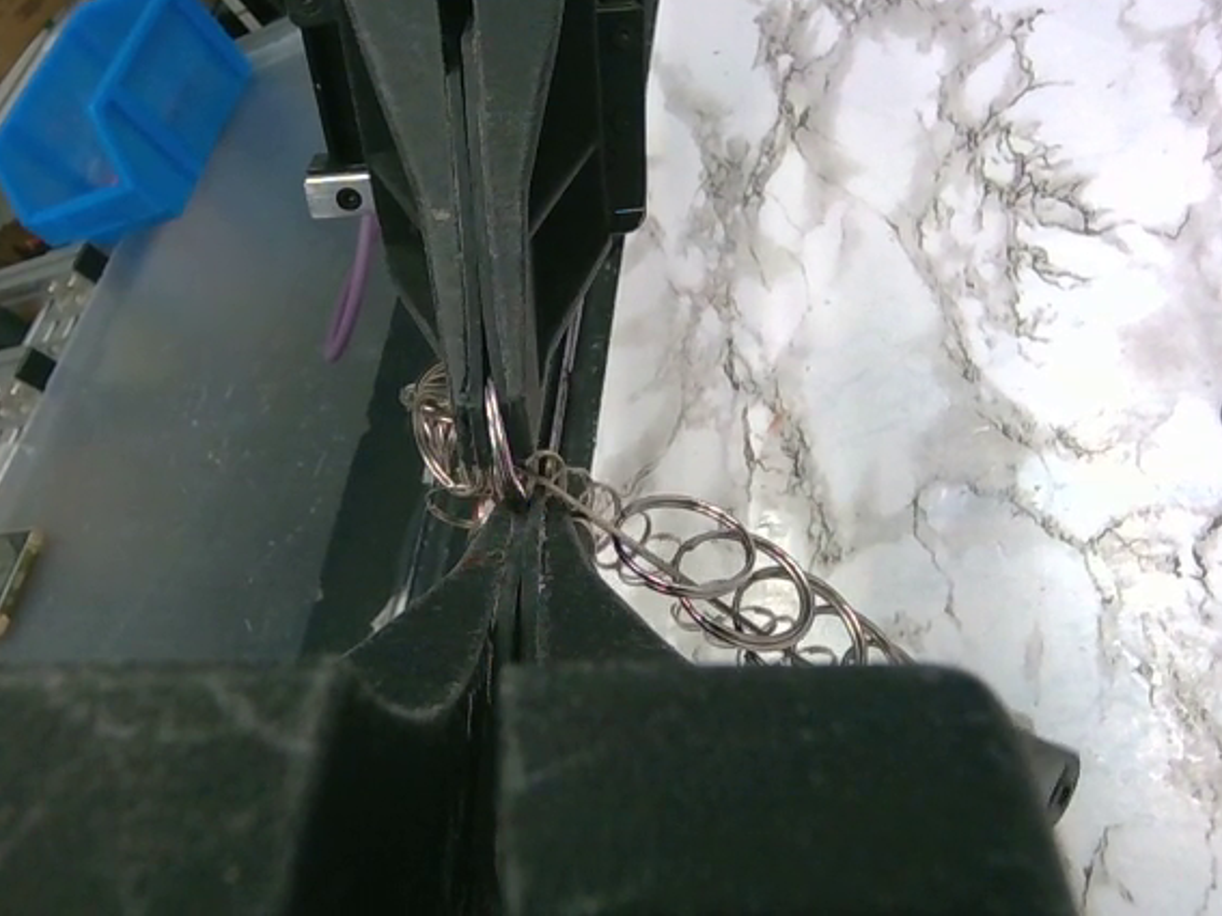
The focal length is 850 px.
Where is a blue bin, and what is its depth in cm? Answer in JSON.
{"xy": [110, 134], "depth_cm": 68.8}
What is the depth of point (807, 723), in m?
0.03
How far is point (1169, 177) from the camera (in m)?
0.35
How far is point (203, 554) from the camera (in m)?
0.51
